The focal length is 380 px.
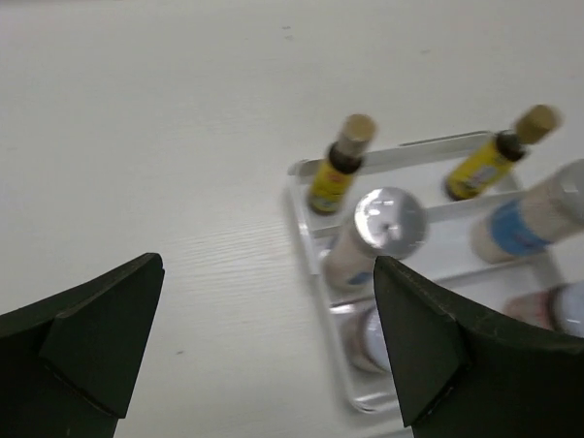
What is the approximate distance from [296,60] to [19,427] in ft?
1.798

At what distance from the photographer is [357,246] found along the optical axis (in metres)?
0.302

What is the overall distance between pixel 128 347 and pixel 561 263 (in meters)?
0.520

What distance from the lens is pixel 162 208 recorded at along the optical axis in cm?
44.5

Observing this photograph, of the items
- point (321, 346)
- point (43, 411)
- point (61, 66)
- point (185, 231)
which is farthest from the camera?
point (61, 66)

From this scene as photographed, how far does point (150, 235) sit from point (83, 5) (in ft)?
1.263

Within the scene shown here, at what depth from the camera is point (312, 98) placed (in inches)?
20.63

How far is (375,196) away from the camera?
0.302 meters

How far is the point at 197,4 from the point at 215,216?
1.143ft

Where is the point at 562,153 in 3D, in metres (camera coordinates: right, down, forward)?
(0.370, -0.090, 0.529)

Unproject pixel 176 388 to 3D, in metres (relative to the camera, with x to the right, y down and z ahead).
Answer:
(-0.117, 0.171, 0.377)

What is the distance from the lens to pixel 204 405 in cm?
37.5

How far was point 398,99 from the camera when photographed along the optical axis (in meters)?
0.537

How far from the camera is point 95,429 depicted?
9.7 centimetres

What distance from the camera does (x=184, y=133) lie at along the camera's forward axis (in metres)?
0.484

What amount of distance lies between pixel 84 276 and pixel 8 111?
252 mm

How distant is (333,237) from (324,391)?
166mm

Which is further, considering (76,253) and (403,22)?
(403,22)

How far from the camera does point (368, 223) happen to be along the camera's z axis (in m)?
0.292

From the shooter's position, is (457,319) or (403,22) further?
(403,22)

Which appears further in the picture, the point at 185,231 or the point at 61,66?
the point at 61,66

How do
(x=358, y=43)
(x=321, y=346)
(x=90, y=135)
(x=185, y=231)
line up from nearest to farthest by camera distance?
(x=321, y=346)
(x=185, y=231)
(x=90, y=135)
(x=358, y=43)

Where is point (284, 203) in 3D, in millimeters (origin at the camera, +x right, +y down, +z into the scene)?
(-9, -19, 462)
